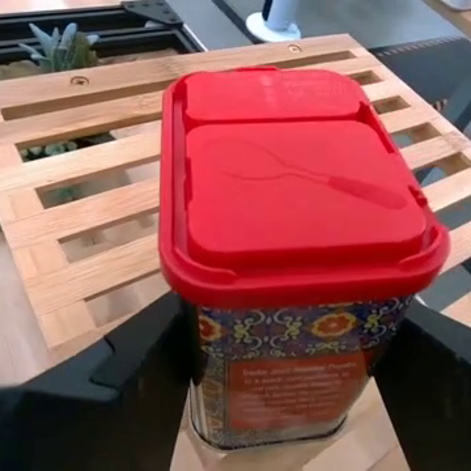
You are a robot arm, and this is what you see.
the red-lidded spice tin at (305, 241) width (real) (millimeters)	46
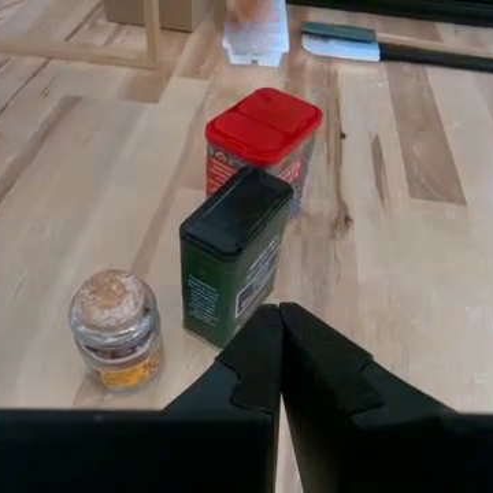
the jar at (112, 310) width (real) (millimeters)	38
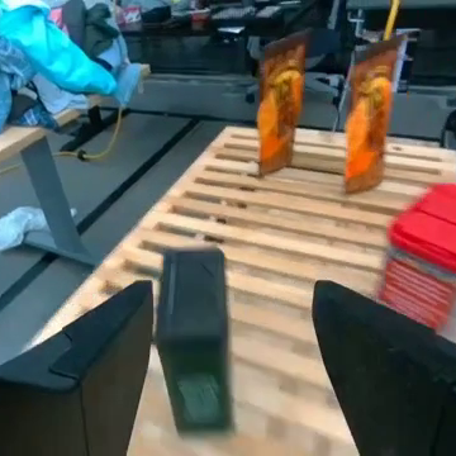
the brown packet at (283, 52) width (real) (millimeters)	41
